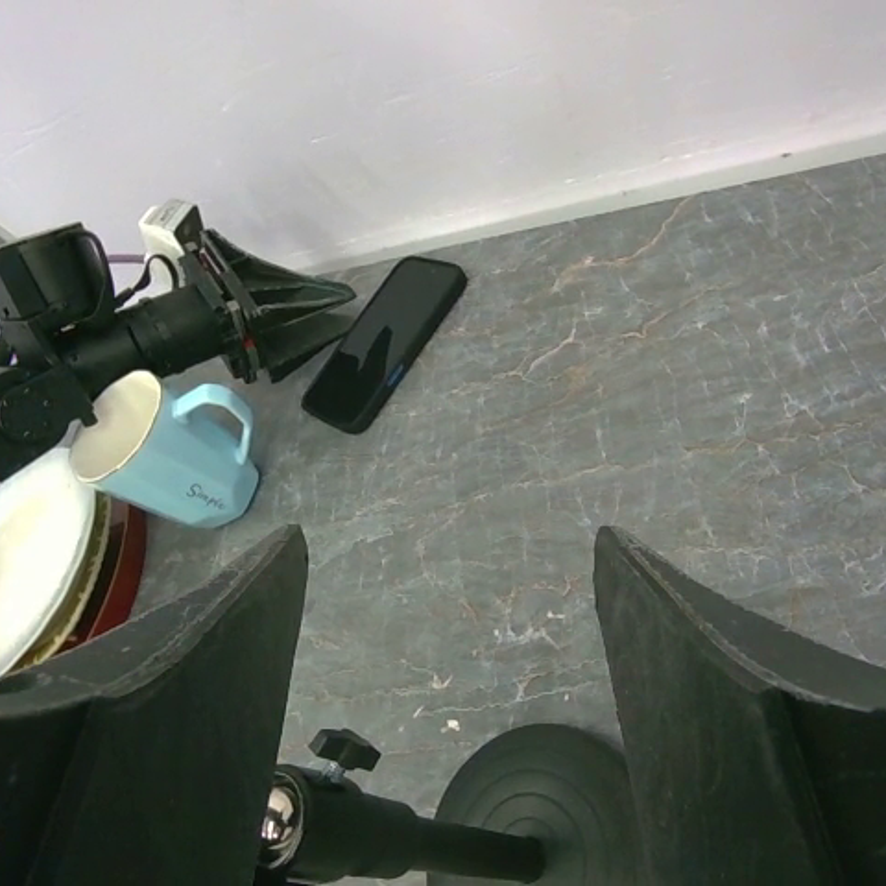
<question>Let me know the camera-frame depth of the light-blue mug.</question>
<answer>roughly 46.5 centimeters</answer>
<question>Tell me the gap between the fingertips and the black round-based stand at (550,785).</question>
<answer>roughly 21.1 centimeters</answer>
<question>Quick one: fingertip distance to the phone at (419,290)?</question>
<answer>roughly 42.2 centimeters</answer>
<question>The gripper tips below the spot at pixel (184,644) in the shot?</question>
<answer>no</answer>
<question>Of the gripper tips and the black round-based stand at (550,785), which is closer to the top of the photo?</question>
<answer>the gripper tips</answer>
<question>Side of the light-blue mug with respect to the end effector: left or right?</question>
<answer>left</answer>
